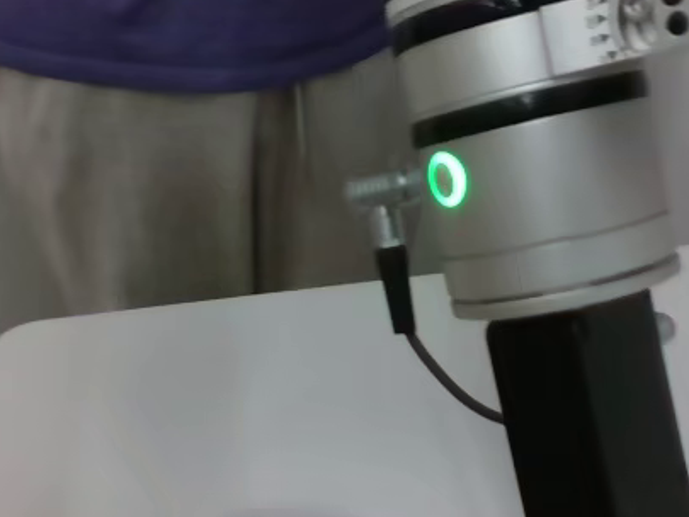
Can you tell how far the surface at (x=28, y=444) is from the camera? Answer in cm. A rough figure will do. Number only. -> 59
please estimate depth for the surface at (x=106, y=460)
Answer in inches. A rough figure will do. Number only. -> 22
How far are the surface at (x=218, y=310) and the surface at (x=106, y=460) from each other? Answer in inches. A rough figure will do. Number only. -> 6
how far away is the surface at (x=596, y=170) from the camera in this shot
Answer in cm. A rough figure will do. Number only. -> 25
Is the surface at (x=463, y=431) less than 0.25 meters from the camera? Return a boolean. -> False
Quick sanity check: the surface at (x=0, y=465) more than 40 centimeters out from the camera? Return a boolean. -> True
